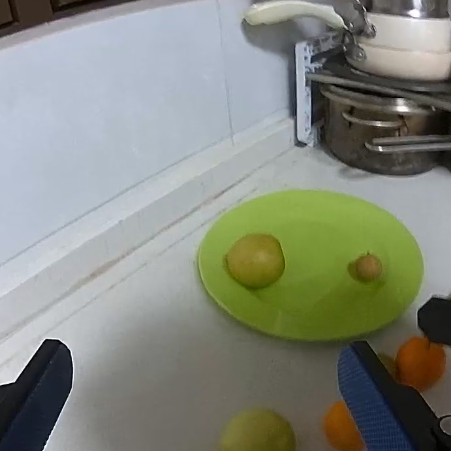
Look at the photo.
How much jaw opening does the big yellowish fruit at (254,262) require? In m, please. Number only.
0.053
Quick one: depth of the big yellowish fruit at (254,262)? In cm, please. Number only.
34.8
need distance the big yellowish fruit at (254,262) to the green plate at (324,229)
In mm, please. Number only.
127
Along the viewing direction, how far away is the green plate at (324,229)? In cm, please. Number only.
43.4
